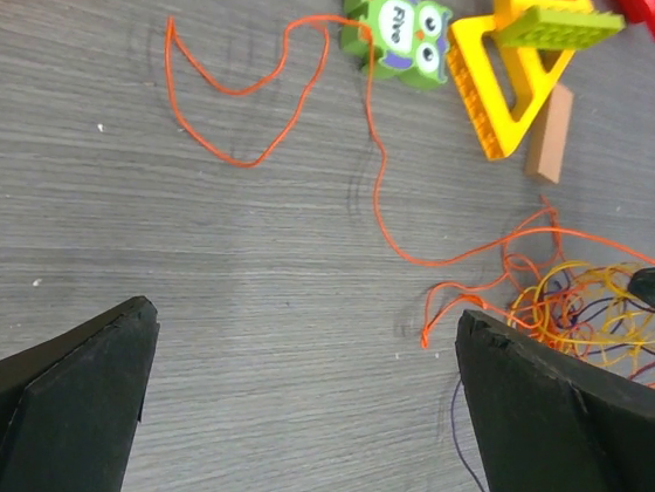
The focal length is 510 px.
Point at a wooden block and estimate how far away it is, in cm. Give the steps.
Location: (547, 142)
Opposite edges: (541, 180), (558, 83)
Size in the image = √((558 - 541)² + (180 - 83)²) = 98 px
Actual size ≈ 7.7 cm
Distance from the camera = focal length × actual size / size in the image = 510 × 7.7 / 98 = 40.1 cm
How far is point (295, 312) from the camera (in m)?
0.278
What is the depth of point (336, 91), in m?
0.292
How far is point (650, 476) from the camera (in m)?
0.064
